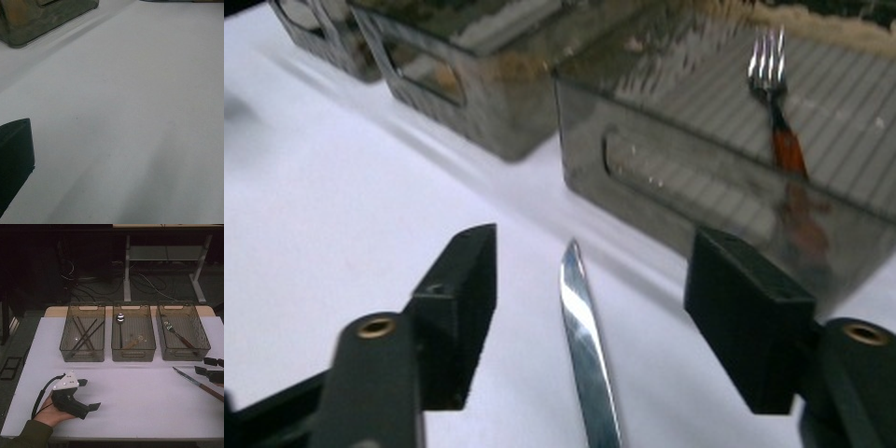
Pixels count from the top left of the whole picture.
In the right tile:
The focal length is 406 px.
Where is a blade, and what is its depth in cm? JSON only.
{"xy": [586, 344], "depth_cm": 18.2}
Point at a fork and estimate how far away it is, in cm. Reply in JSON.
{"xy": [775, 99], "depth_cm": 27.6}
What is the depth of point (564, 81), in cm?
18.3
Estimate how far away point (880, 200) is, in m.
0.215
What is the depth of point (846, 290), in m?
0.148
